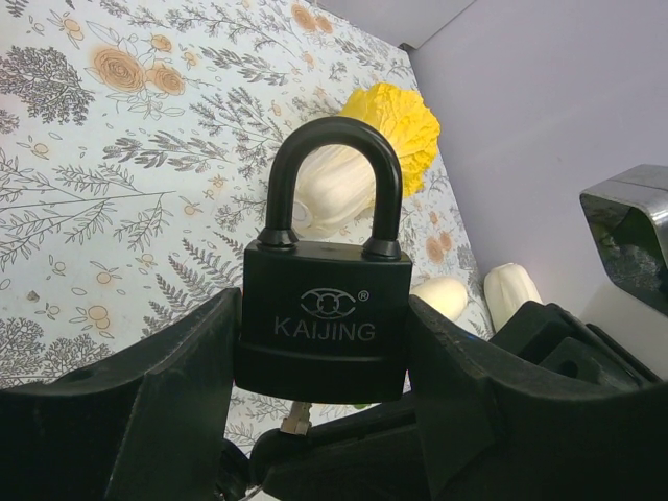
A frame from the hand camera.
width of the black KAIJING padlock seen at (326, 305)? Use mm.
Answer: ~50 mm.
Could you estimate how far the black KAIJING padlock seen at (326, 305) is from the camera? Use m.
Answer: ~0.121 m.
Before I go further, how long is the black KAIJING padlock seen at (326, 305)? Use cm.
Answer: ~8.5 cm.
